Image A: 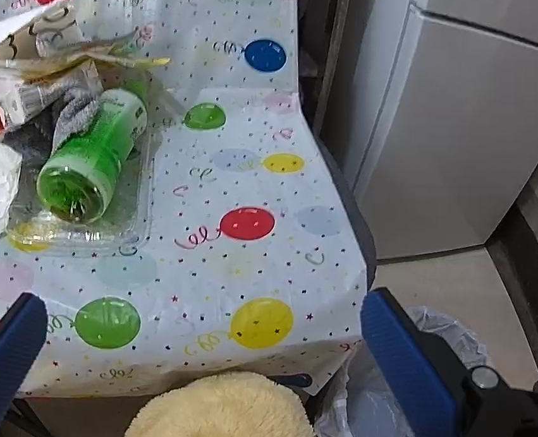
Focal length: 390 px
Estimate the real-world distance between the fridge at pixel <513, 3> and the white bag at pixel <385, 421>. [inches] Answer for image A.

26.2 inches.

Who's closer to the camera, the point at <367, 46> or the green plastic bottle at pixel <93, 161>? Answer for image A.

The green plastic bottle at pixel <93, 161>.

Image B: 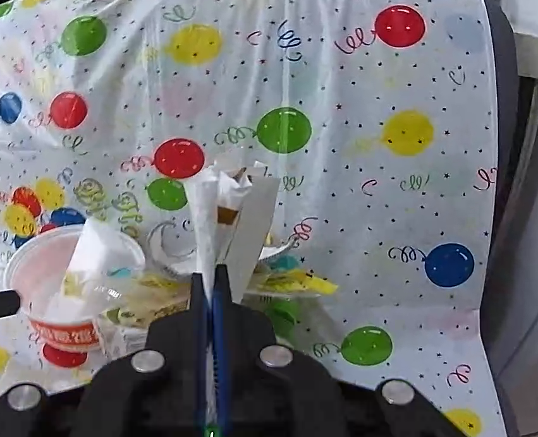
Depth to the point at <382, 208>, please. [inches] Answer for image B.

14.4 inches.

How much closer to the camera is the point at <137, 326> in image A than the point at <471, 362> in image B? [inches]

2.0 inches.

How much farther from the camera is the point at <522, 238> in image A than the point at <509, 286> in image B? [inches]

14.6 inches.

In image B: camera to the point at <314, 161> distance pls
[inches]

14.2 inches.

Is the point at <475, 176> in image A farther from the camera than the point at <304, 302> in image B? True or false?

True.

